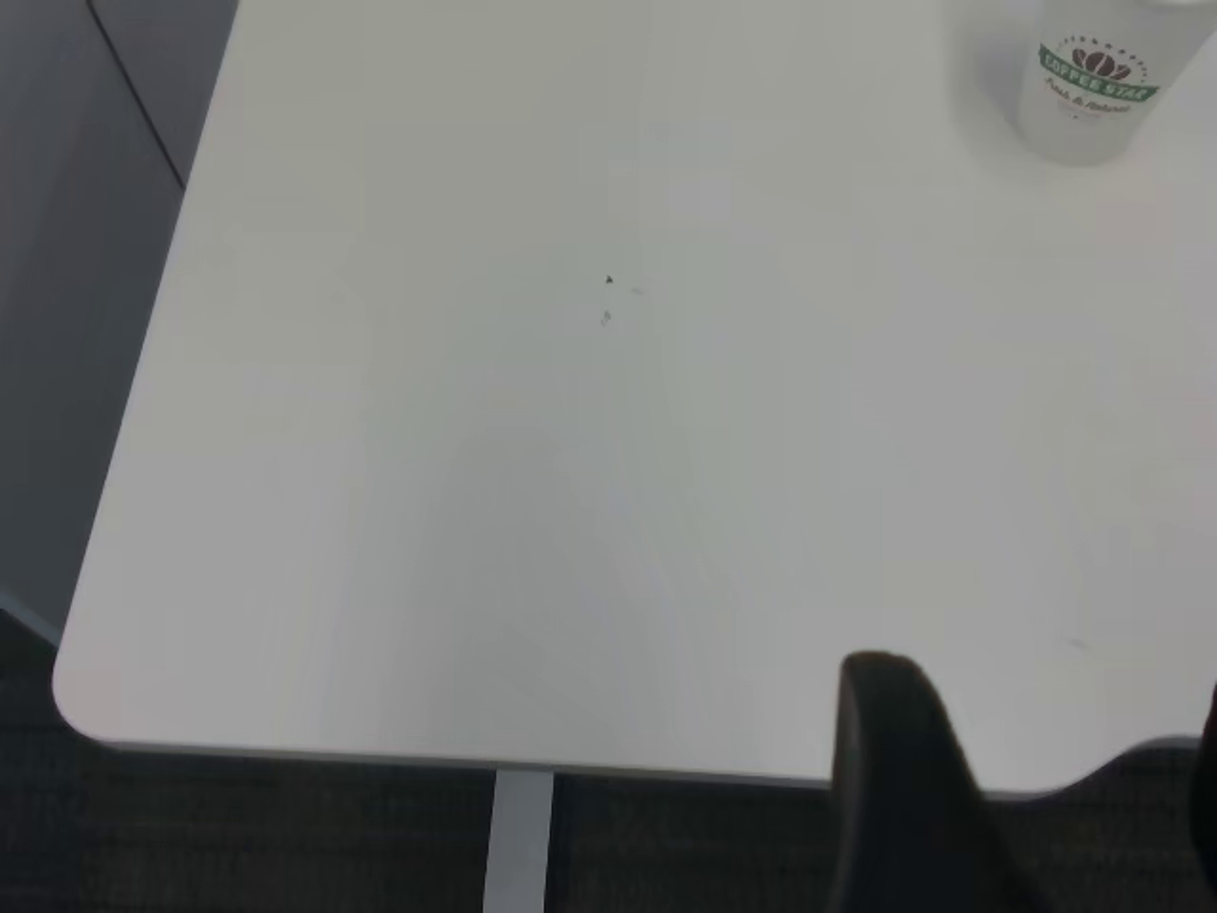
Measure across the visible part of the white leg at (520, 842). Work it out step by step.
True size ≈ 5.9 cm
Edge pixels: (490, 840), (548, 845)
Apparent size = sqrt((548 - 490)^2 + (845 - 840)^2) = 58 px
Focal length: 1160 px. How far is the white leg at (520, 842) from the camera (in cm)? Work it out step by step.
Depth = focal length * true size / apparent size = 1160 * 5.9 / 58 = 118.0 cm
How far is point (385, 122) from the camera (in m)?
0.61
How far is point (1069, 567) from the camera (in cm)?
49.9
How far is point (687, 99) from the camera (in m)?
0.61
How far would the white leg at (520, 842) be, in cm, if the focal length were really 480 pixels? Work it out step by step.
Depth = focal length * true size / apparent size = 480 * 5.9 / 58 = 48.8 cm
